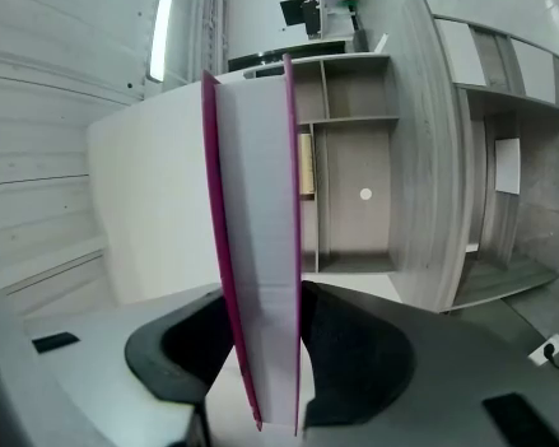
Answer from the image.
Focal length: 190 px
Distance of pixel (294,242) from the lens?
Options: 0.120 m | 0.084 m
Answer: 0.084 m
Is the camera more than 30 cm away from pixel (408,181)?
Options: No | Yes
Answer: Yes
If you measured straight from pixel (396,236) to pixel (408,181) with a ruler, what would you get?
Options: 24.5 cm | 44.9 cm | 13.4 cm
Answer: 24.5 cm
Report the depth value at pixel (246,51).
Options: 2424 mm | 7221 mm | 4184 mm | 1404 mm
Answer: 2424 mm
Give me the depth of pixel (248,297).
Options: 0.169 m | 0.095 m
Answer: 0.095 m
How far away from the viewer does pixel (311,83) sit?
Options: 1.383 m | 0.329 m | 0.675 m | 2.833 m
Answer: 0.675 m
